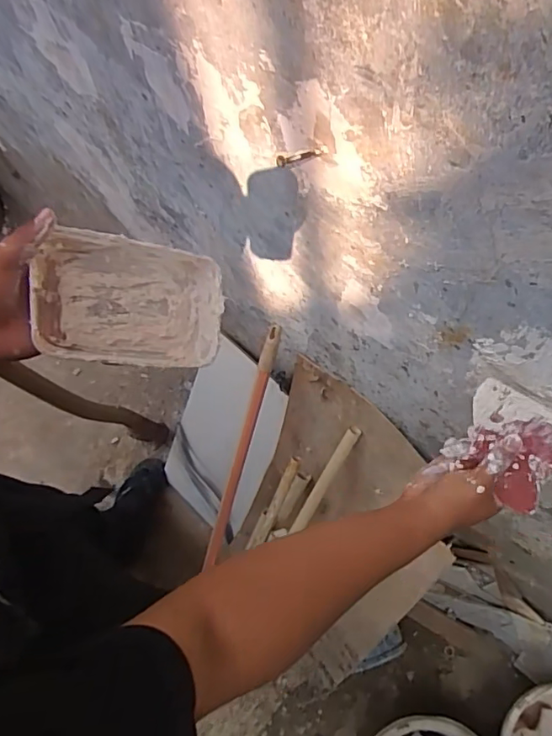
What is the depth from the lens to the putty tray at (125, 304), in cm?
51.7
